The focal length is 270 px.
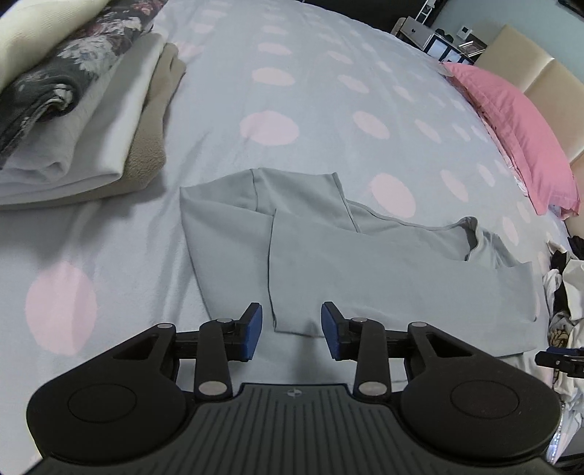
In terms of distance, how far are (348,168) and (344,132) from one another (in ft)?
0.254

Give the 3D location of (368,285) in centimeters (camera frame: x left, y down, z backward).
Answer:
(-7.0, 4.2, -23.8)

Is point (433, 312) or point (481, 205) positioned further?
point (481, 205)

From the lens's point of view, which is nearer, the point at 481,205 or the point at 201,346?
the point at 201,346

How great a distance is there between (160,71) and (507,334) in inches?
22.06

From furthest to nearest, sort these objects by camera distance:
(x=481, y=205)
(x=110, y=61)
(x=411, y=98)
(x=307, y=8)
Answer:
(x=307, y=8), (x=411, y=98), (x=481, y=205), (x=110, y=61)

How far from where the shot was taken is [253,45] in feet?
1.451

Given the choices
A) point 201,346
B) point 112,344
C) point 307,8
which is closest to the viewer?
point 201,346

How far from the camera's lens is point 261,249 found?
212 millimetres

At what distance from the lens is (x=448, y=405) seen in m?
0.046

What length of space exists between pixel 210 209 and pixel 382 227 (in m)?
0.180

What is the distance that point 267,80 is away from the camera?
14.68 inches

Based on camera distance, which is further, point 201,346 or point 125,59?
point 125,59

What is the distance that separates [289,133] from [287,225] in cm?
14.5

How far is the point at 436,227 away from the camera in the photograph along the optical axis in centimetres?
32.2

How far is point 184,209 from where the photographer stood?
0.206 meters

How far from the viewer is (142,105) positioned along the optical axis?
0.635 ft

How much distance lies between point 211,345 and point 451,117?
0.817 meters

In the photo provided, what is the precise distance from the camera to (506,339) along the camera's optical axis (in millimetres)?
270

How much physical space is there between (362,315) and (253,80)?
1.192ft

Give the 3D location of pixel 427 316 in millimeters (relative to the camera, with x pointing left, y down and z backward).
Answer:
(-137, 79, -243)

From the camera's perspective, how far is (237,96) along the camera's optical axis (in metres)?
0.327

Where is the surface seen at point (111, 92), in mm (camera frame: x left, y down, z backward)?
(153, -124, -165)
